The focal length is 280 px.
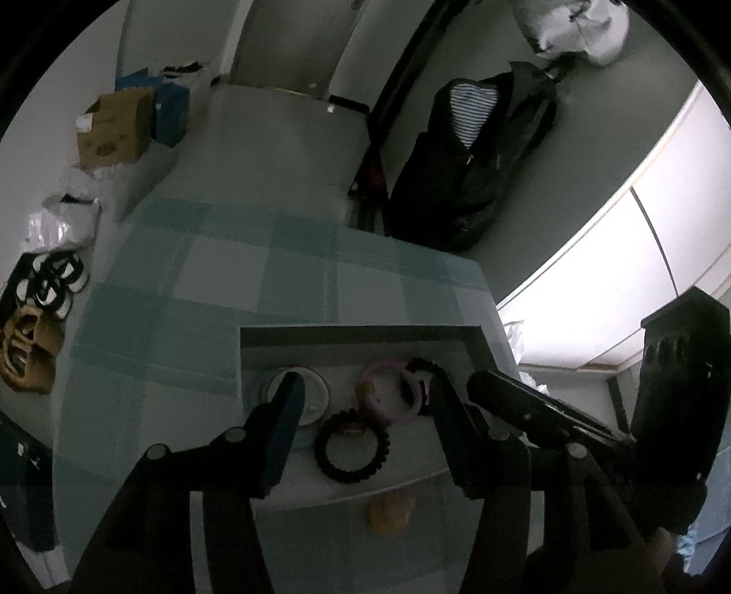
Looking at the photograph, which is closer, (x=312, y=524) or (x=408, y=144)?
(x=312, y=524)

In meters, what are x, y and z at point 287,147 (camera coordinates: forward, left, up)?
(1.161, 0.374, 0.791)

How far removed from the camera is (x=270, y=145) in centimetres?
111.8

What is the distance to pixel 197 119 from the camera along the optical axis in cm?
100.0

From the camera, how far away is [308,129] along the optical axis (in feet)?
4.462

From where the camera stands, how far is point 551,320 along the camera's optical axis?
1.789ft

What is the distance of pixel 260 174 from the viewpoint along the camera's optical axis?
0.967m

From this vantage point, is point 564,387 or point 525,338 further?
point 564,387

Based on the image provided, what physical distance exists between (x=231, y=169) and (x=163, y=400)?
107.0 cm

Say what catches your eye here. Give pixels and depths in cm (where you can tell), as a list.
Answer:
- pale pink ring (381, 389)
- black spiral ring (352, 446)
- open box (360, 336): 18.1 cm

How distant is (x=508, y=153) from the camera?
1.228 feet

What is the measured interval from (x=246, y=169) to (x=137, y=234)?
0.943 meters

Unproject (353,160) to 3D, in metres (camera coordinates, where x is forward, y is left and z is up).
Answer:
(1.311, 0.058, 0.784)

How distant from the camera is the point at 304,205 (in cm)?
95.3

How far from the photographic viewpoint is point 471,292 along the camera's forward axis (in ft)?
1.104

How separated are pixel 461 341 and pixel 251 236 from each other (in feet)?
0.710

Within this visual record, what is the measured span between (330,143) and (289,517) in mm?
1601

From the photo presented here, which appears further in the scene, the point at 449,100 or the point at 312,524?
the point at 449,100
